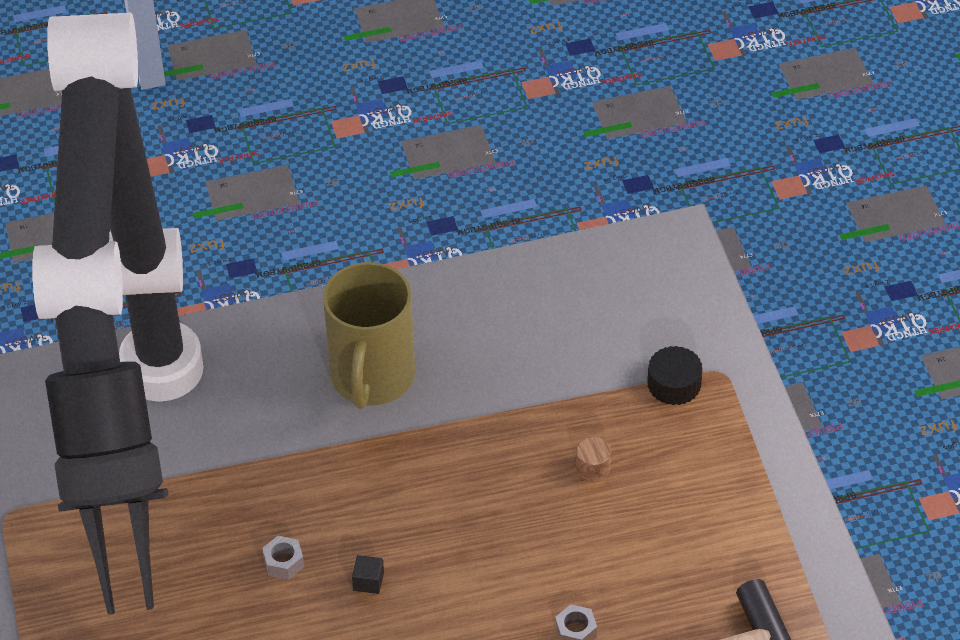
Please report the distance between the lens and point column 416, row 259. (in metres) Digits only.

3.77

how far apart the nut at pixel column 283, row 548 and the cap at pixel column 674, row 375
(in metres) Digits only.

0.39

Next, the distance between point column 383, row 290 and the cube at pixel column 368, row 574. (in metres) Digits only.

0.28

